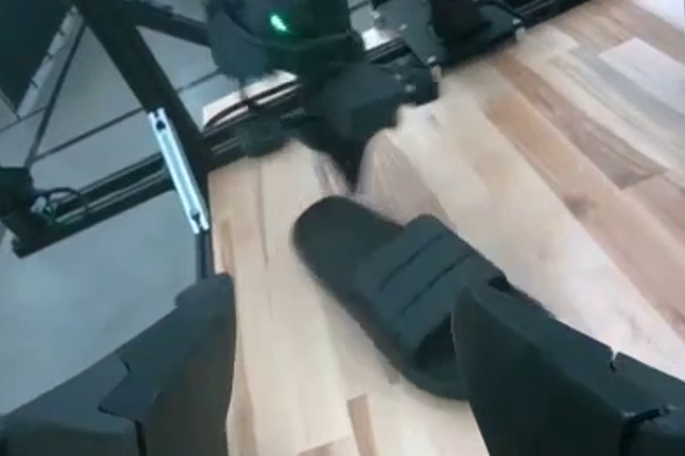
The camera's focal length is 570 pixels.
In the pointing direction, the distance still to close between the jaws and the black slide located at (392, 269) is 28.5 centimetres.
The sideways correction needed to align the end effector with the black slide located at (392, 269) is 6.3 centimetres right.
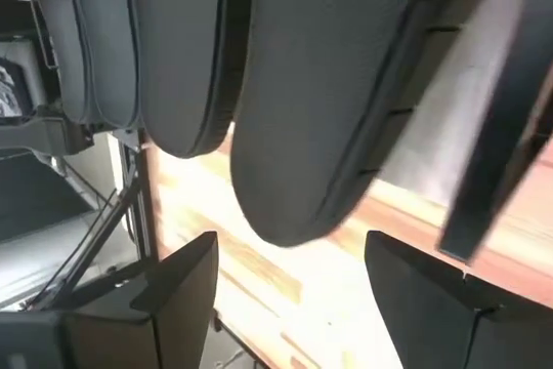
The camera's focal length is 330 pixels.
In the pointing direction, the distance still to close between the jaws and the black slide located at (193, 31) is 9.3 centimetres.
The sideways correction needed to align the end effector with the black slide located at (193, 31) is 4.6 centimetres left.
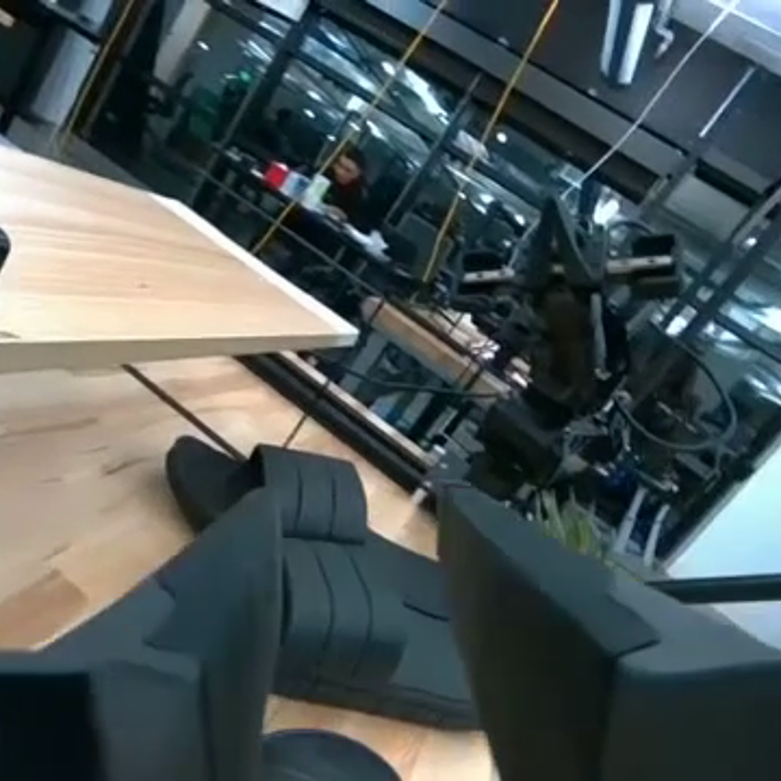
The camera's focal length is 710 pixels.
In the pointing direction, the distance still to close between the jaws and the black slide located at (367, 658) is 21.2 centimetres.
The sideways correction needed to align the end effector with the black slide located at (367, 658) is 2.5 centimetres right.
